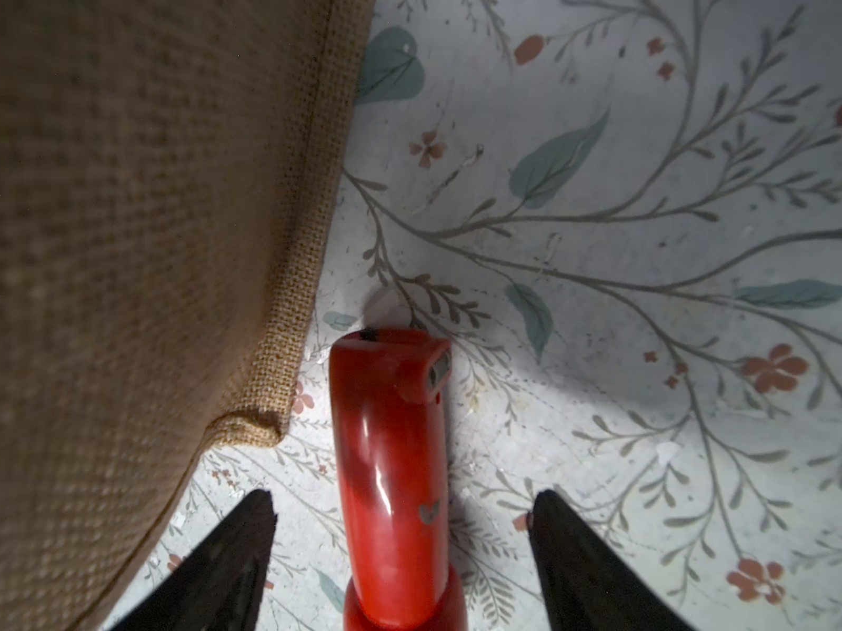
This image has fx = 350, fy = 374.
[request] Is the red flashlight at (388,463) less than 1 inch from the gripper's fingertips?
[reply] Yes
